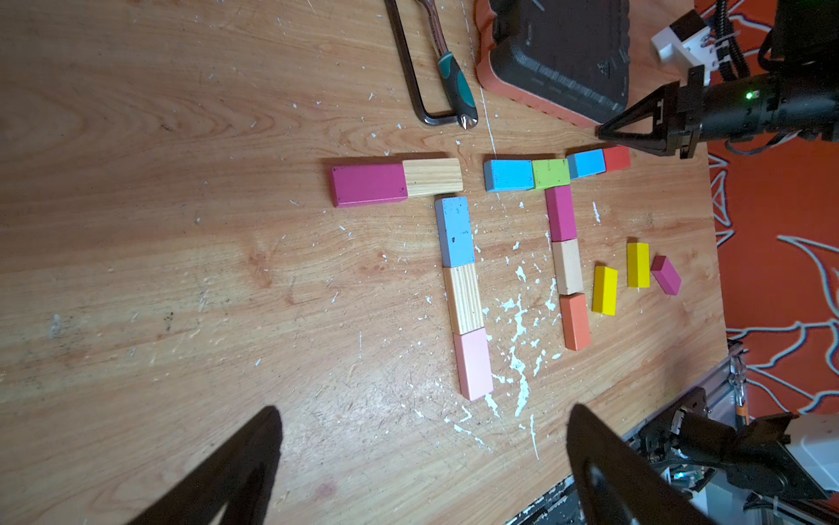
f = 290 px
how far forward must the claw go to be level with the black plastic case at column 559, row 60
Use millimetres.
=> 275 mm
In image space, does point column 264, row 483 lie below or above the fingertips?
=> Below
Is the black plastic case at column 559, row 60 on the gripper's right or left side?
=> Right
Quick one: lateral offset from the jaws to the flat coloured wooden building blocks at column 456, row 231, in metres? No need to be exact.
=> 0.03 m to the right
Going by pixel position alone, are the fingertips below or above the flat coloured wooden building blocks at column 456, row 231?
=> Below
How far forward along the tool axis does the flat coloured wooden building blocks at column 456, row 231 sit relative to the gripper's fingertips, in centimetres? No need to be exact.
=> 19 cm
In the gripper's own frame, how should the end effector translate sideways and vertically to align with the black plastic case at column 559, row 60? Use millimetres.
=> 133 mm to the right, 117 mm up
